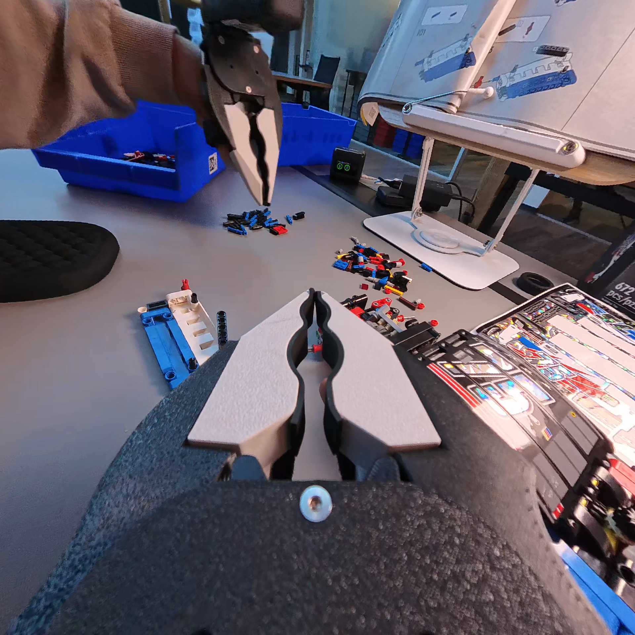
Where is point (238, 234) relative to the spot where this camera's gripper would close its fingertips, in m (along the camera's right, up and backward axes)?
(-0.113, 0.105, -0.229)

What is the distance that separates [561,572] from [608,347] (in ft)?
1.121

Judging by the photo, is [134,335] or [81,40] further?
[81,40]

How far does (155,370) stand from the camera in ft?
0.678

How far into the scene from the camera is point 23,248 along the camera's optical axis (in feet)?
0.856

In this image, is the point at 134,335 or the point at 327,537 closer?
the point at 327,537

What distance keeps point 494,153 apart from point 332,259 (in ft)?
0.745

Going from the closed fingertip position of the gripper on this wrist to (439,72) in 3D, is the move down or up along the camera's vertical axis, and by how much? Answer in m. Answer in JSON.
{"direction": "up", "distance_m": 0.281}

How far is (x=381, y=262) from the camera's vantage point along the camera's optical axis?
368 millimetres

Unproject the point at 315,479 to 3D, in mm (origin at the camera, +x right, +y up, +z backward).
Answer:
(-1, -104, -171)

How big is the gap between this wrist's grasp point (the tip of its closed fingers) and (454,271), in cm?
30.5

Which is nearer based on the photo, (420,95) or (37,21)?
(37,21)

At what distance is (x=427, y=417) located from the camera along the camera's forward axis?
0.230 ft

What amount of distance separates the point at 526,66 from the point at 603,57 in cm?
6.1

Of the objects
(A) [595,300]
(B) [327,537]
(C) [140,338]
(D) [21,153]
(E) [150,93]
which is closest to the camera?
(B) [327,537]

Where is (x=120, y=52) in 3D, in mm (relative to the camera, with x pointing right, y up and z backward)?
(-203, 273, -274)

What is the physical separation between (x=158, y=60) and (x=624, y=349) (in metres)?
0.570

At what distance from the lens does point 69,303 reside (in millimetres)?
244

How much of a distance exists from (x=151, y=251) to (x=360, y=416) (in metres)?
0.342

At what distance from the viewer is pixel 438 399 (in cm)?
7.5

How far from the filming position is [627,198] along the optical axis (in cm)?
114.1

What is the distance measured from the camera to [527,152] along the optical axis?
288 millimetres

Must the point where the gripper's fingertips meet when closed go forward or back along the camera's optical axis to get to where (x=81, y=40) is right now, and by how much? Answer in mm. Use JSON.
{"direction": "forward", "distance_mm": 104}

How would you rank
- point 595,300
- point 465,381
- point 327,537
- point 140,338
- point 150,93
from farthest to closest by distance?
1. point 595,300
2. point 150,93
3. point 140,338
4. point 465,381
5. point 327,537

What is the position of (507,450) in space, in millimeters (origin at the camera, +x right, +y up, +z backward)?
(44, -31, -62)

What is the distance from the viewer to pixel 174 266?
0.305 metres

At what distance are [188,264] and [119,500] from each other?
0.300 m
